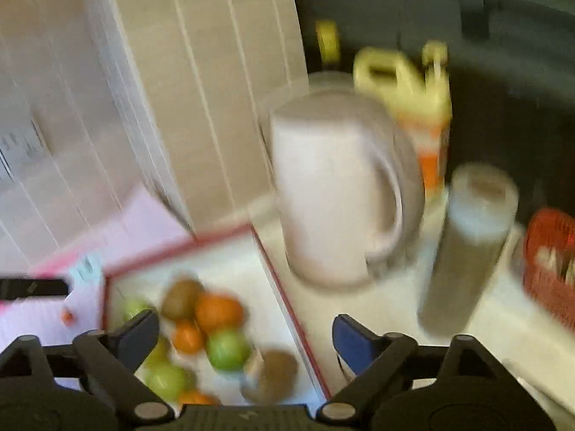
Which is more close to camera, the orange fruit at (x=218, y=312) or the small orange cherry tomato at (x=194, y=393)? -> the small orange cherry tomato
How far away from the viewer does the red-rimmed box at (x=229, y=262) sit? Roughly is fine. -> roughly 46 cm
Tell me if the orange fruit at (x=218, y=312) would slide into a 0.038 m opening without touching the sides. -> no
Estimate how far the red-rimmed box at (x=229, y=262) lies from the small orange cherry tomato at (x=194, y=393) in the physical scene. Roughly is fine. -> roughly 21 cm
